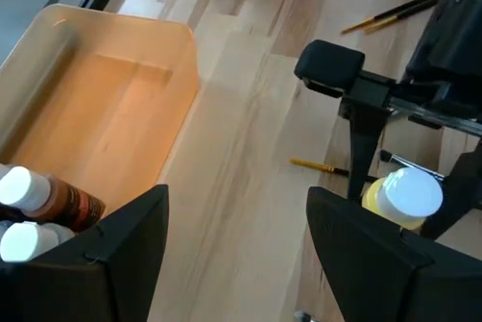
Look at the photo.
Pushing the tray @ (77, 114) from its right side in the image, would it travel toward the middle or the edge of the photo?

the edge

If the white cap @ (23, 187) were reflected across the gripper in the camera view, which side of the gripper would it end up on, left or right?

right

After swapping the positions of the white cap @ (23, 187) and the yellow bottle @ (403, 197) in an editor, which side of the yellow bottle @ (403, 197) is the white cap @ (23, 187) on, right or left?

right

